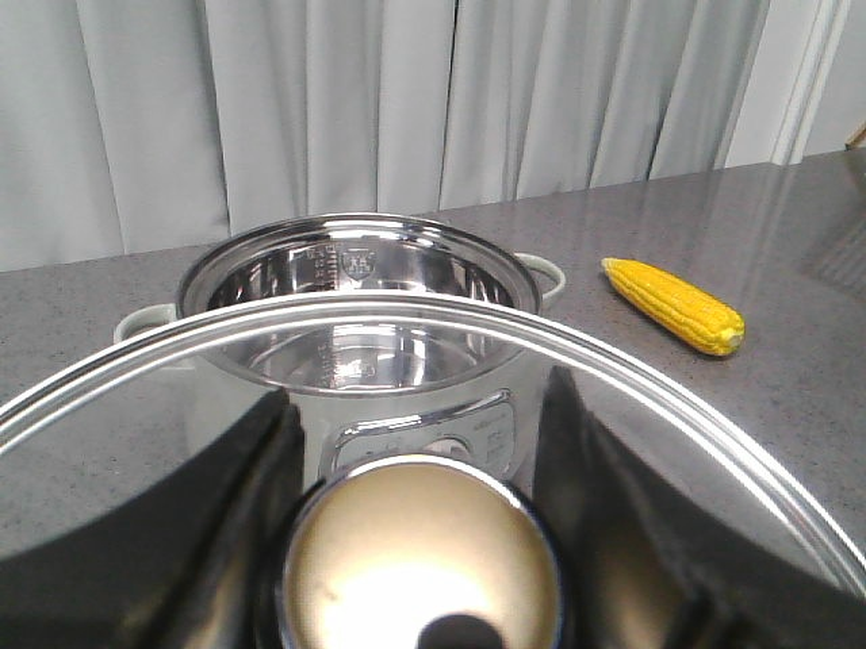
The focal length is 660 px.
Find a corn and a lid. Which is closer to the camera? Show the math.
Corn: at (678, 304), depth ~ 64.0 cm
Lid: at (103, 429), depth ~ 50.1 cm
Depths: 50.1 < 64.0
Closer: lid
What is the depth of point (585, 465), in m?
0.104
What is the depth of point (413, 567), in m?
0.090
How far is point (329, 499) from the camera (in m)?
0.097
